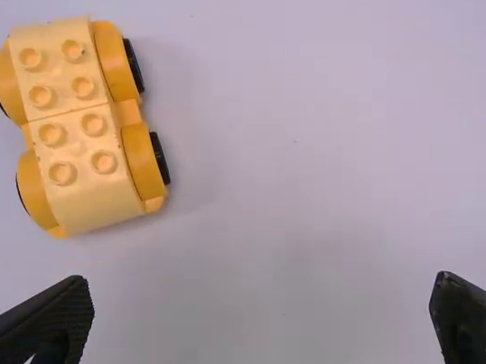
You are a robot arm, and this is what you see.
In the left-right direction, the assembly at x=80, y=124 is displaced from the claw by 2.8 inches left.
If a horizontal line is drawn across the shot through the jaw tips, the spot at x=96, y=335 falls below it.
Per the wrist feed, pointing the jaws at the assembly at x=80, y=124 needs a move up.
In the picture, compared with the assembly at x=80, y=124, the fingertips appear lower.
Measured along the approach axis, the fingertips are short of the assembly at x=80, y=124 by 2.4 inches.
